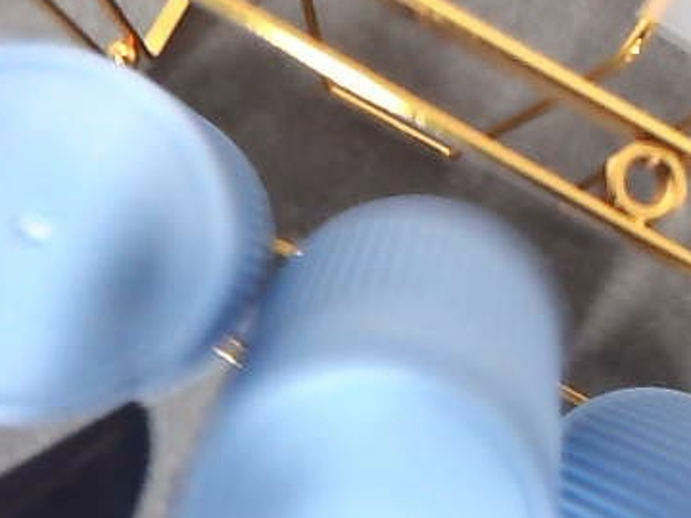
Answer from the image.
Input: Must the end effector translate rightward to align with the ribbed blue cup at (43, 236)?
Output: no
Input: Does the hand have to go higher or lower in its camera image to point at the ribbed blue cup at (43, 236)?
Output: Aiming the end effector at the ribbed blue cup at (43, 236) requires, in the camera image, a move up.
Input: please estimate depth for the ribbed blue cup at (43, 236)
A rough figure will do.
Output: From where the picture was taken, the ribbed blue cup at (43, 236) is about 13 centimeters away.
